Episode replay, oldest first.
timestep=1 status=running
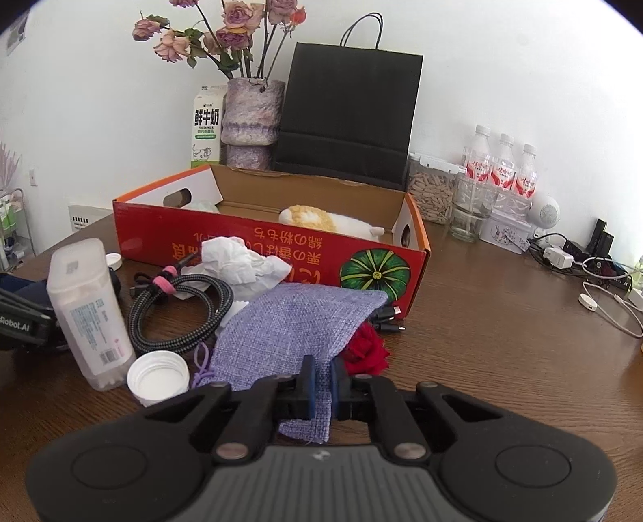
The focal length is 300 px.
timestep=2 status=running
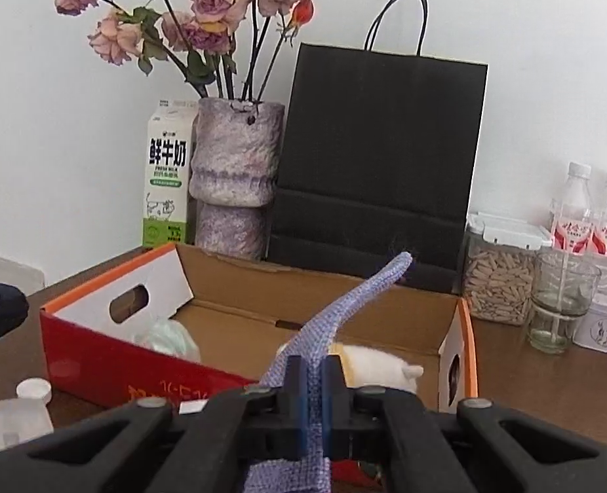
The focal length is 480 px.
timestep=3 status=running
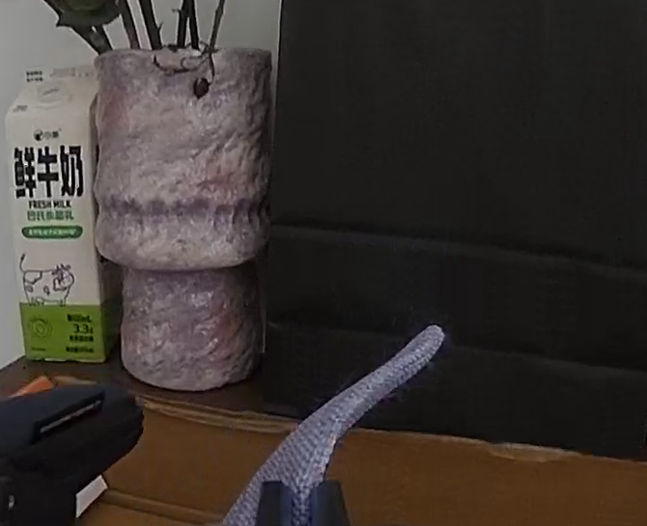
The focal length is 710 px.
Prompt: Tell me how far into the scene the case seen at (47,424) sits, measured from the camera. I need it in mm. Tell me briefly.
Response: 204 millimetres.

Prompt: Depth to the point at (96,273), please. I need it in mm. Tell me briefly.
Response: That's 533 millimetres.

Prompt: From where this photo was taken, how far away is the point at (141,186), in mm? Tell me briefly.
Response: 457 millimetres.

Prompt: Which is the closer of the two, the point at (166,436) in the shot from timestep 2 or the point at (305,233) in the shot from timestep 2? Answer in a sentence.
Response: I'd say the point at (166,436) in the shot from timestep 2.

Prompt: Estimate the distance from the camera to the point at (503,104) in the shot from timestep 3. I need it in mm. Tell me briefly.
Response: It's about 401 millimetres away.

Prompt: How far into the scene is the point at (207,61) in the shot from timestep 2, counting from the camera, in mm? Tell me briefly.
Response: I'd say 656 millimetres.

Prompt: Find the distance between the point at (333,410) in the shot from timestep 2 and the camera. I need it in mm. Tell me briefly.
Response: I'd estimate 97 millimetres.

